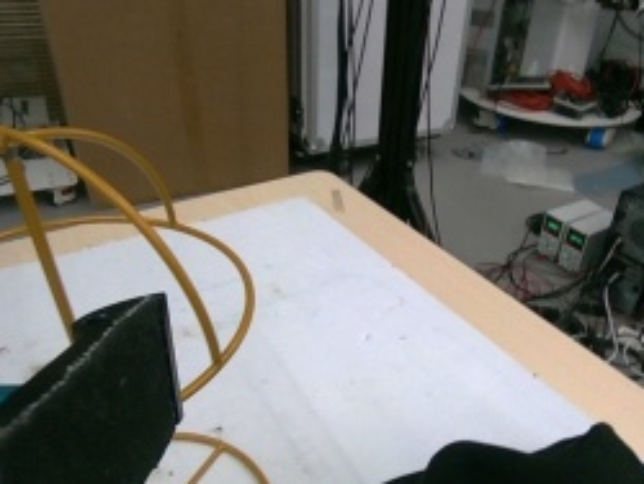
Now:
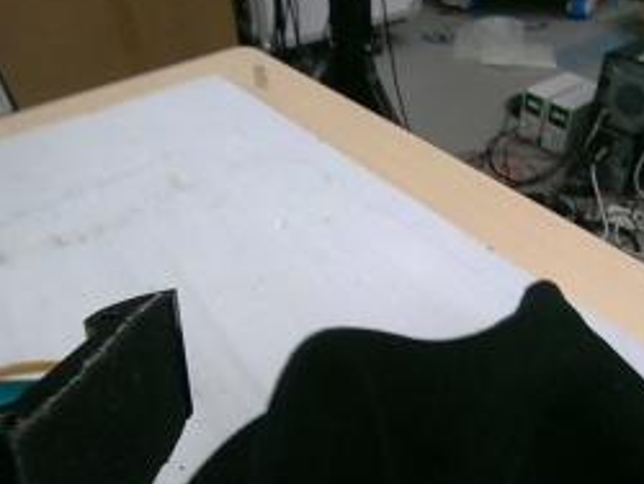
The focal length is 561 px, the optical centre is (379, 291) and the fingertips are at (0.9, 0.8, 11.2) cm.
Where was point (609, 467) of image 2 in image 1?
out of view
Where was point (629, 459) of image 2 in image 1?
out of view
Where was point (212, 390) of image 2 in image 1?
[318, 470]
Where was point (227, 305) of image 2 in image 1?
[327, 401]
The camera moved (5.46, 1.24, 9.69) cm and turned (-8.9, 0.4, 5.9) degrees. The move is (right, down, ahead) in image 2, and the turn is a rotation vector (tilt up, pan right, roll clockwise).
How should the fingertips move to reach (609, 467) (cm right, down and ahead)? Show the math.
Same point in image 1: out of view, so can't triangulate
Estimated depth: about 13.5 cm
Right of the camera = (x - centre x) * depth / focal length = (609 - 379) * 13.5 / 561 = 5.5 cm
Down from the camera = (y - centre y) * depth / focal length = (467 - 291) * 13.5 / 561 = 4.2 cm
Offset = (right, down, depth) - fingertips = (5.5, 4.2, 13.5) - (0.9, 0.8, 11.2) = (4.6, 3.4, 2.3) cm
Would closing now pinch that exact spot? no
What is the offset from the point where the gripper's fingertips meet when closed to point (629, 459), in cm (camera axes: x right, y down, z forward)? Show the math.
Same point in image 1: out of view, so can't triangulate
Estimated depth: about 13.3 cm
Right of the camera = (x - centre x) * depth / focal length = (629 - 379) * 13.3 / 561 = 5.9 cm
Down from the camera = (y - centre y) * depth / focal length = (459 - 291) * 13.3 / 561 = 4.0 cm
Offset = (right, down, depth) - fingertips = (5.9, 4.0, 13.3) - (0.9, 0.8, 11.2) = (5.0, 3.2, 2.1) cm
Would closing now pinch that exact spot? no
